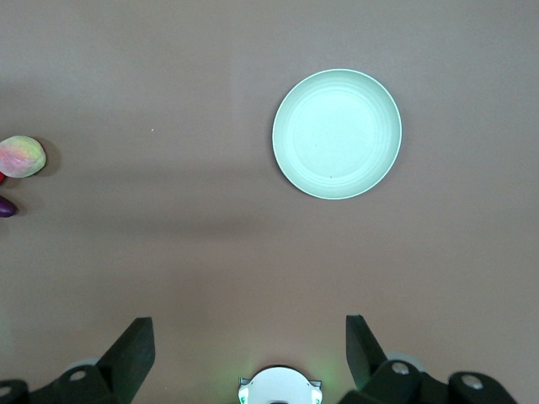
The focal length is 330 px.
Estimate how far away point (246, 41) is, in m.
0.559
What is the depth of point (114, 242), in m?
0.663
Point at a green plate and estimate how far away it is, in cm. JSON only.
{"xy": [337, 134], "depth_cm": 58.6}
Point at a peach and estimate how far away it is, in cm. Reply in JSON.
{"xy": [23, 156], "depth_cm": 58.4}
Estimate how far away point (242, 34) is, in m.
0.557
